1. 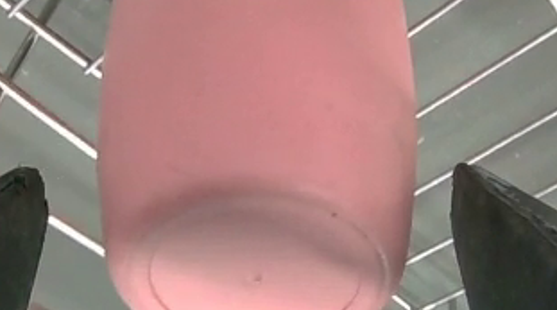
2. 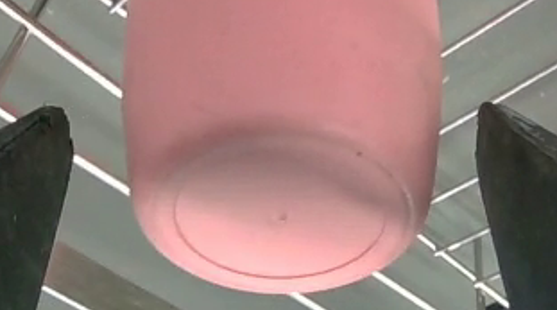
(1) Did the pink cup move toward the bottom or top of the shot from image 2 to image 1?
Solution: Bottom.
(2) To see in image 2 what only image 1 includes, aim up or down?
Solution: Up.
